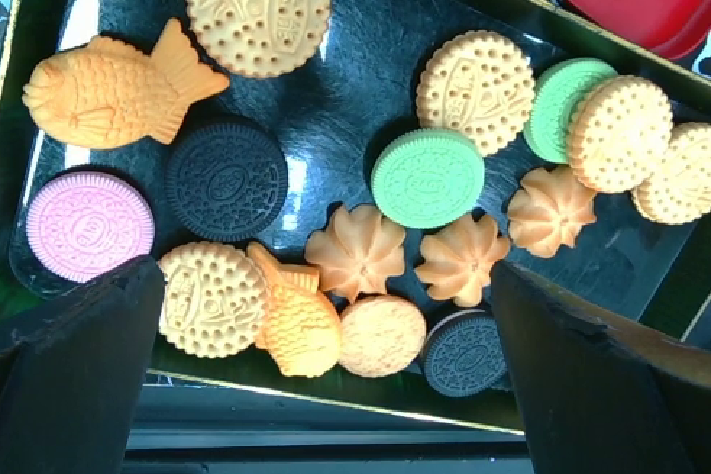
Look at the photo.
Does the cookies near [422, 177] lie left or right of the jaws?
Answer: right
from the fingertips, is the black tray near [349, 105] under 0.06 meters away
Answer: nope
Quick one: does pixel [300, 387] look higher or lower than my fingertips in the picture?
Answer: lower
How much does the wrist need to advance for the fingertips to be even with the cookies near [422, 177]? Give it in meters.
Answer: 0.063 meters
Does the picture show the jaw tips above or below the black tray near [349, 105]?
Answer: below
